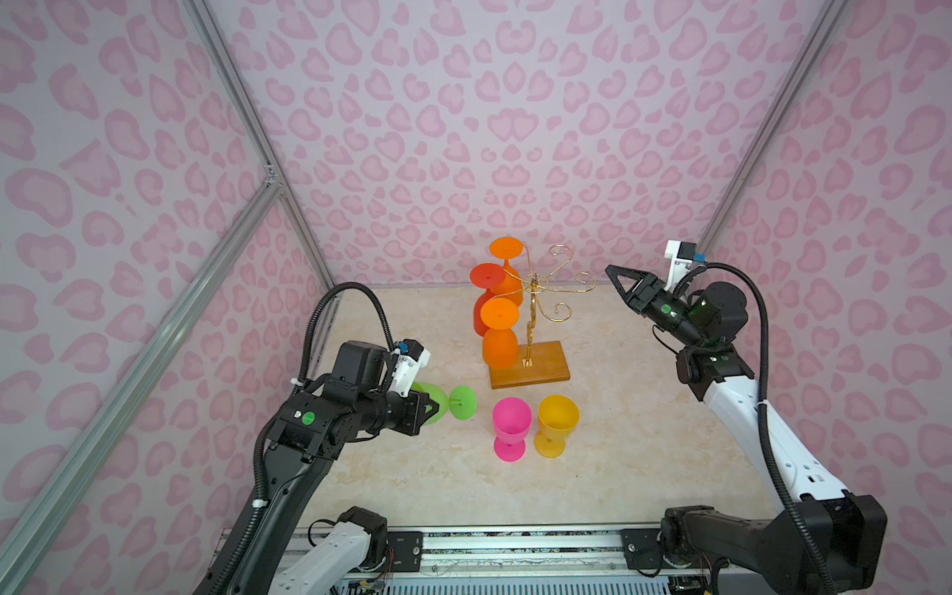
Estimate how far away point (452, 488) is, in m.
0.83
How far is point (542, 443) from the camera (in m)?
0.89
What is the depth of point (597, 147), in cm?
92.9
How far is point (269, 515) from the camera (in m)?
0.40
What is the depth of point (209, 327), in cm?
76.3
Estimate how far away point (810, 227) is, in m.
0.80
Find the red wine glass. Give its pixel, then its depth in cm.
(489, 276), 77.8 cm
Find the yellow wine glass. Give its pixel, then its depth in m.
(559, 415), 0.804 m
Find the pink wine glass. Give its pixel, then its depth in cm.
(511, 416), 82.0 cm
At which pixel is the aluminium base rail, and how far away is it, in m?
(567, 557), 0.746 m
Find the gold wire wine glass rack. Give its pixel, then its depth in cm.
(535, 285), 78.8 cm
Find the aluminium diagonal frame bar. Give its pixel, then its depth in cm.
(93, 435), 50.4 cm
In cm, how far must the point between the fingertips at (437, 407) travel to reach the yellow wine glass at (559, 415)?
28.1
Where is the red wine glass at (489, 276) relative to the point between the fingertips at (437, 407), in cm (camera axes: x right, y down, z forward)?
9.5, -25.0, 10.0
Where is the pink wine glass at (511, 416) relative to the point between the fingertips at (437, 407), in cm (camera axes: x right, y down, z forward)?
14.5, 5.4, 14.2
